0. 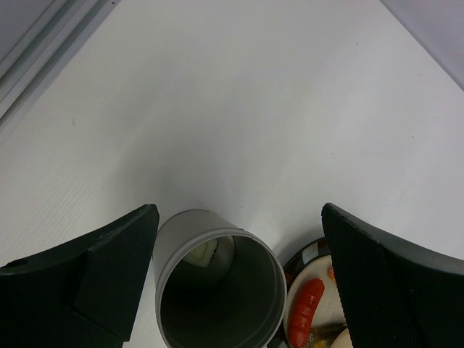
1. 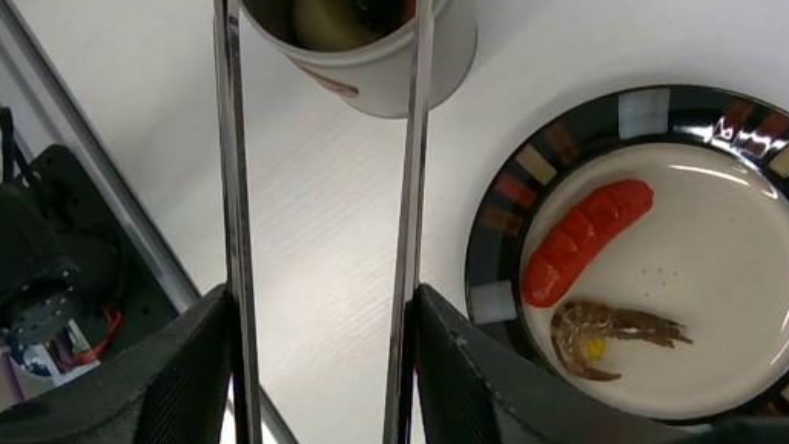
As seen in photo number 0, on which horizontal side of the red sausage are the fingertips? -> Left.
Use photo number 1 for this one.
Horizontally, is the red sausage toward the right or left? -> Right.
